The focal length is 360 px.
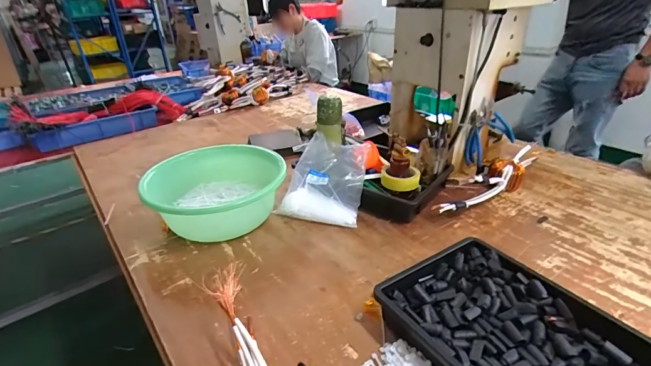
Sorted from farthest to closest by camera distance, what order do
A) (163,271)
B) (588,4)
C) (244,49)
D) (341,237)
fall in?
(244,49), (588,4), (341,237), (163,271)

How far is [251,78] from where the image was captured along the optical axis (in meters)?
1.714

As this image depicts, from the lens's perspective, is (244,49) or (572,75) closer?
(572,75)

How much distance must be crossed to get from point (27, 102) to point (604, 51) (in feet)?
7.976

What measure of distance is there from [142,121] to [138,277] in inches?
39.43

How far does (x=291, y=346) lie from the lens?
1.797ft

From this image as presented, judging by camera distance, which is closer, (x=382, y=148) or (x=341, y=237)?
(x=341, y=237)

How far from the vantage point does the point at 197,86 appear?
65.93 inches

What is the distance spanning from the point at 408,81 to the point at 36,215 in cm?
237.4

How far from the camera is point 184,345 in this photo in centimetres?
56.6

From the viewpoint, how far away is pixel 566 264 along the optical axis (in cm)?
68.6

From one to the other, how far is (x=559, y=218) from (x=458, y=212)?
22.8 cm

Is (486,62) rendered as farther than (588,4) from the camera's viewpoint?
No

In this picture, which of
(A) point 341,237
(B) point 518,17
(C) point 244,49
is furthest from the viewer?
(C) point 244,49

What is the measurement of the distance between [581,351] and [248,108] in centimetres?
148.0

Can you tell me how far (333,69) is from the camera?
91.56 inches

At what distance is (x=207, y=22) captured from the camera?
1.912m

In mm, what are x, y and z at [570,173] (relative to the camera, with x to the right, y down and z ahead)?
(687, -26, 1010)

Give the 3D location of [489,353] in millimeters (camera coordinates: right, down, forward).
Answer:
(225, 234, 493)

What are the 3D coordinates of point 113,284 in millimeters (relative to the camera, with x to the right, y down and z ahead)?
(-931, 444, 1580)

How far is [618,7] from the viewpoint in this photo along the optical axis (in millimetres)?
1394

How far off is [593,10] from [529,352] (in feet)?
5.113

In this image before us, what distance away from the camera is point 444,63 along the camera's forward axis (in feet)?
2.902
